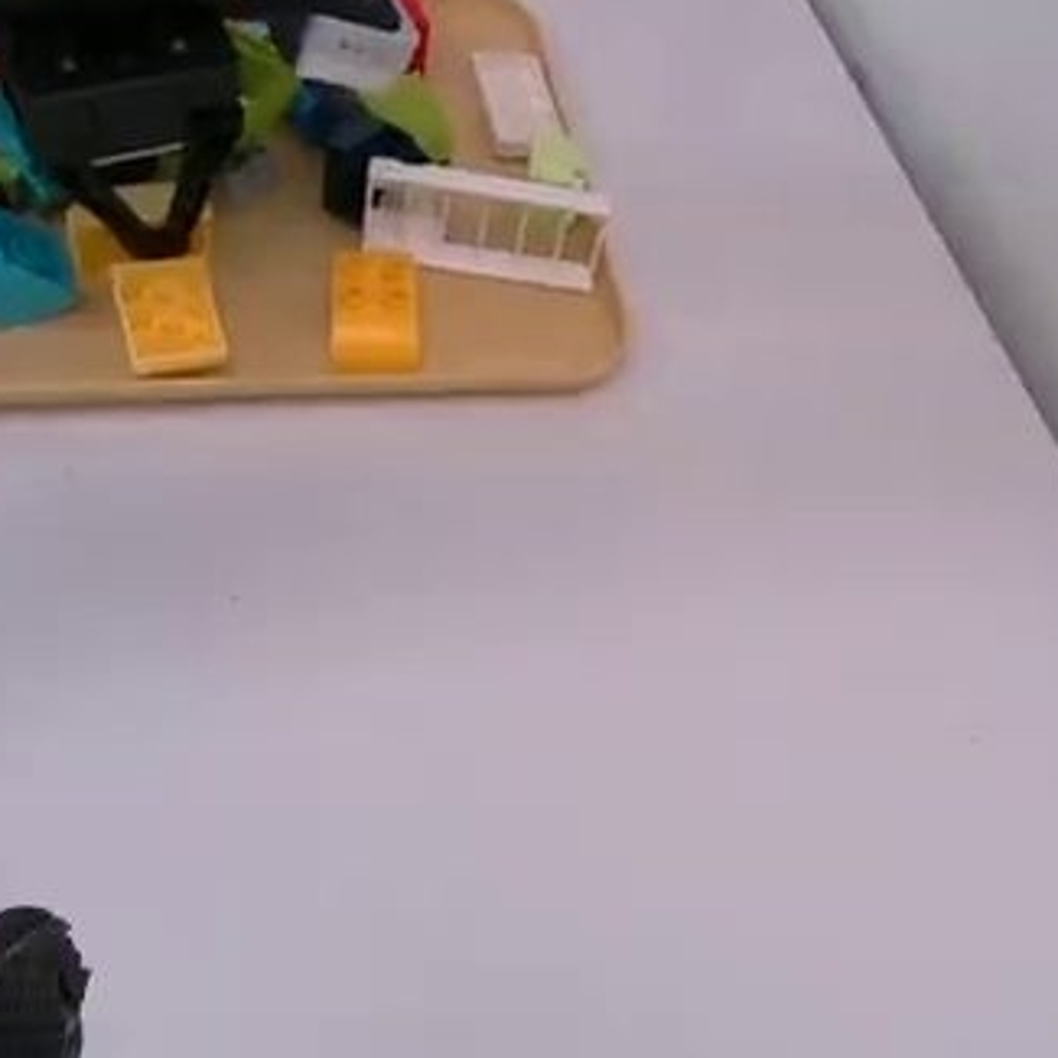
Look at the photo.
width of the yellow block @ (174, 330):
33 mm
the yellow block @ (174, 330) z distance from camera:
452 mm
